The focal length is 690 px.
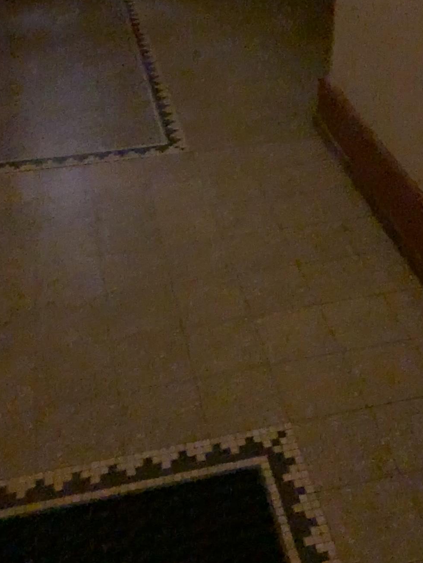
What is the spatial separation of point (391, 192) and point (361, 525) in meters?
1.12

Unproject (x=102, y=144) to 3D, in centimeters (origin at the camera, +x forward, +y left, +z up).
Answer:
(283, 44, 56)

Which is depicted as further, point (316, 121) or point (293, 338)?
point (316, 121)

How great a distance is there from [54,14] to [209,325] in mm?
2878

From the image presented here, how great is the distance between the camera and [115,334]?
6.37 feet

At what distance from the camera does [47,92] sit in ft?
10.7

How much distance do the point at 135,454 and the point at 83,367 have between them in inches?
13.0

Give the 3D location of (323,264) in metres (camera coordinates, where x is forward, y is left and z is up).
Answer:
(2.15, -0.35, 0.06)

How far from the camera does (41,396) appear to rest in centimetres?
177

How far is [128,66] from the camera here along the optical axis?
11.4 feet

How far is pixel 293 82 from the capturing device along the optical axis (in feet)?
10.7

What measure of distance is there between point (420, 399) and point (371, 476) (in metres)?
0.28

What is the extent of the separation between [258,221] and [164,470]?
1035 millimetres

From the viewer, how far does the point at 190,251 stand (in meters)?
2.24

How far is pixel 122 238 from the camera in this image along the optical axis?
2310mm

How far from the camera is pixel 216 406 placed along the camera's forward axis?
173 cm

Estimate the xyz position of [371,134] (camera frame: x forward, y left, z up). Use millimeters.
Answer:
(2338, -547, 503)

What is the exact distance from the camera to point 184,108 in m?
3.06

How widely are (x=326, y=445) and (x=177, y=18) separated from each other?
310 centimetres
